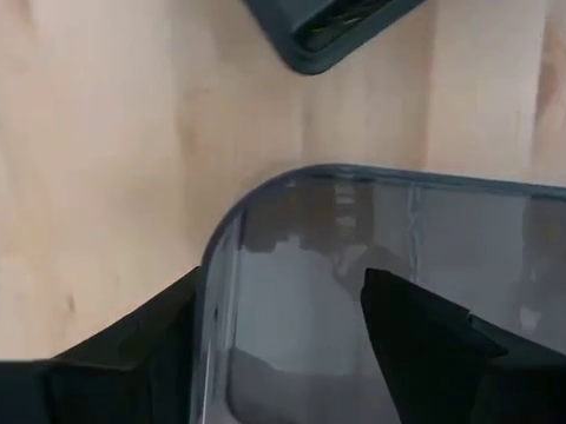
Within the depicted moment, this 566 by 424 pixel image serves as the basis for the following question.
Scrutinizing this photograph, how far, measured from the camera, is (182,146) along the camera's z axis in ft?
0.459

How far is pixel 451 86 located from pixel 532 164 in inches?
1.85

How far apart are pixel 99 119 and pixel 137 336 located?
99mm

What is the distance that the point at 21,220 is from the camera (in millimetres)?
138

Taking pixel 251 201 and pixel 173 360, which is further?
pixel 251 201

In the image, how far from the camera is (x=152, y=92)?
13.4cm

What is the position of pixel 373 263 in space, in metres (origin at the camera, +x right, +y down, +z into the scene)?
(0.037, 0.021, 0.161)

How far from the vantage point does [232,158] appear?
143 millimetres

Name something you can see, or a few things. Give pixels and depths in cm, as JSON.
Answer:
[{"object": "dark grey basket", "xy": [320, 309], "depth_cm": 16.3}]

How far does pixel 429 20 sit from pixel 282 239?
0.097 meters

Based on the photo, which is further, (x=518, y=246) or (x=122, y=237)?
(x=518, y=246)

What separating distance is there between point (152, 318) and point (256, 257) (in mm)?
85

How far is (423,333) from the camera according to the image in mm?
77

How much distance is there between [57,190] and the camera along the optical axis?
0.137 m

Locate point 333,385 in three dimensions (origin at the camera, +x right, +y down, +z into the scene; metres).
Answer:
(0.022, 0.077, 0.170)

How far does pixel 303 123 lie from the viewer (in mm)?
144

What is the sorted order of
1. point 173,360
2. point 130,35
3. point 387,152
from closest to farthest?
point 173,360 < point 130,35 < point 387,152

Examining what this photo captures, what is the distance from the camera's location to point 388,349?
3.63 inches
